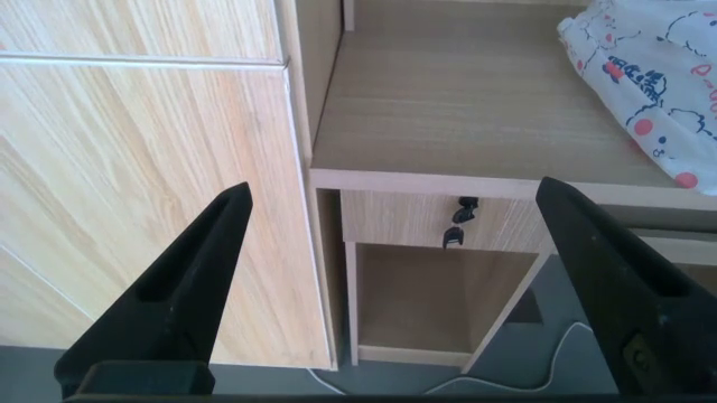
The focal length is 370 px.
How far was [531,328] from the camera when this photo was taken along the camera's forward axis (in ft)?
3.29

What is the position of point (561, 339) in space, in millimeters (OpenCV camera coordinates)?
(554, 353, 985)

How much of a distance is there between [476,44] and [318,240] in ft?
1.28

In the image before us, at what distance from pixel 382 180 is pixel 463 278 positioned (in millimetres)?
640

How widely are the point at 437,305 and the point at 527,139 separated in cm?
57.9

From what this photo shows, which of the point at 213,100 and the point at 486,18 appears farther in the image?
the point at 486,18

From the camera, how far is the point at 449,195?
0.40 meters

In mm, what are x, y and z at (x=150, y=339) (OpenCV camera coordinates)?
(-41, 26, 72)

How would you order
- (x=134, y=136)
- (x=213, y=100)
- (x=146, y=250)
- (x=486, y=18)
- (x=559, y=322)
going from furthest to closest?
(x=559, y=322) > (x=486, y=18) > (x=146, y=250) > (x=134, y=136) > (x=213, y=100)

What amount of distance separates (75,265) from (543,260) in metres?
0.74

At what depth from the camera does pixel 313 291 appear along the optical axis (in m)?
0.60

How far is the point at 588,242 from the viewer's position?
9.9 centimetres

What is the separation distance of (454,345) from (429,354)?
0.201 feet

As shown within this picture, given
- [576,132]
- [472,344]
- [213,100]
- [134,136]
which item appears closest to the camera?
[213,100]

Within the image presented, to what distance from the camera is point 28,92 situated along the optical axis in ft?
1.10

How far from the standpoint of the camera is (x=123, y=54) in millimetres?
300

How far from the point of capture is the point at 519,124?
0.44m

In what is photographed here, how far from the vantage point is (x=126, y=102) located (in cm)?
33.6

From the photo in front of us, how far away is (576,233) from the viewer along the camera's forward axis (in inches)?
4.14

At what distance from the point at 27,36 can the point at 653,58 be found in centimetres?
58.6

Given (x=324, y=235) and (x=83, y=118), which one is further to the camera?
(x=324, y=235)

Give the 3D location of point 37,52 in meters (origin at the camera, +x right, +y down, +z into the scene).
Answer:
(-0.272, -0.135, 0.305)
